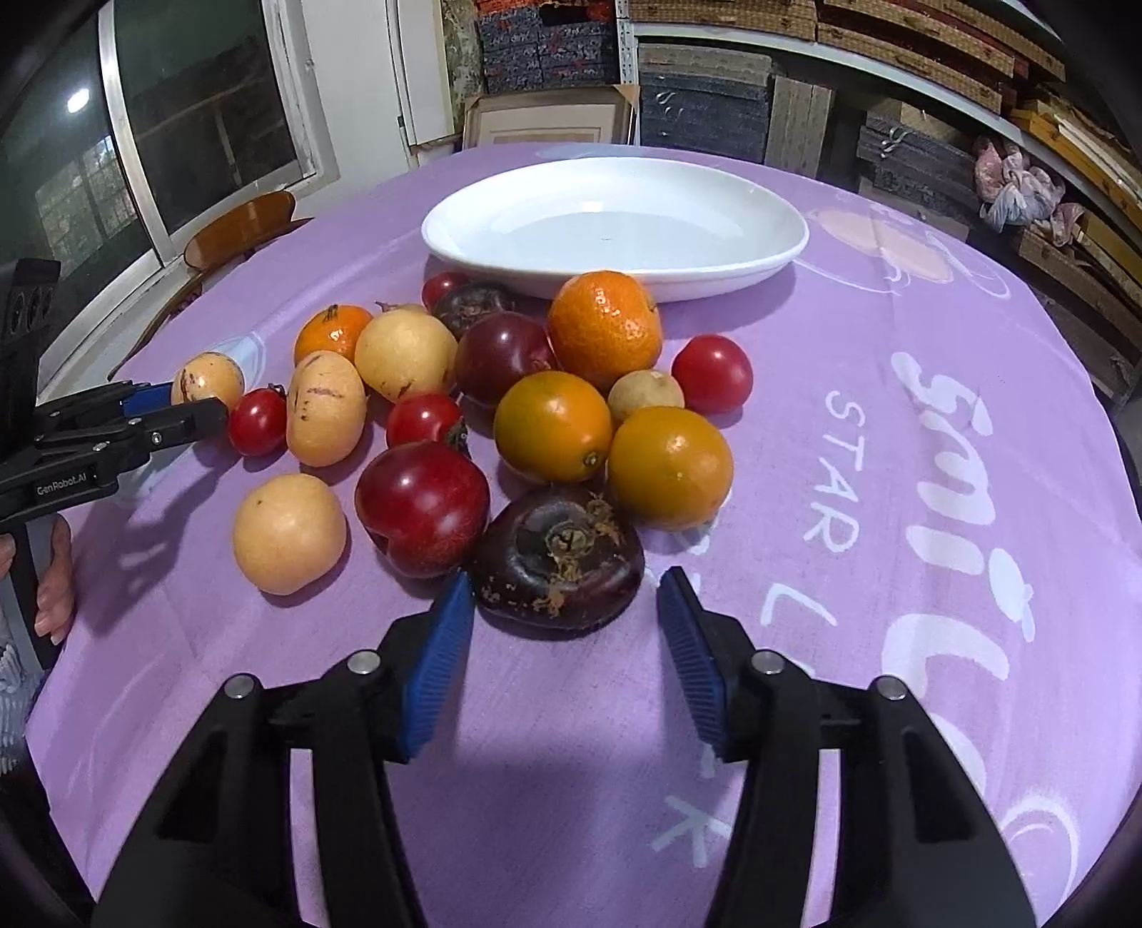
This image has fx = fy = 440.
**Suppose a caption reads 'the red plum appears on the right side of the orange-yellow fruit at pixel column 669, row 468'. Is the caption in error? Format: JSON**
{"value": "yes"}

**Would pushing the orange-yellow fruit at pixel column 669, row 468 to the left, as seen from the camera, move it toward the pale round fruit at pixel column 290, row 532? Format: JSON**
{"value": "yes"}

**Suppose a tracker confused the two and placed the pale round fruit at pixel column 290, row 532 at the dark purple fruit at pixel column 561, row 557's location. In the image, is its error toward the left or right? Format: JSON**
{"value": "right"}

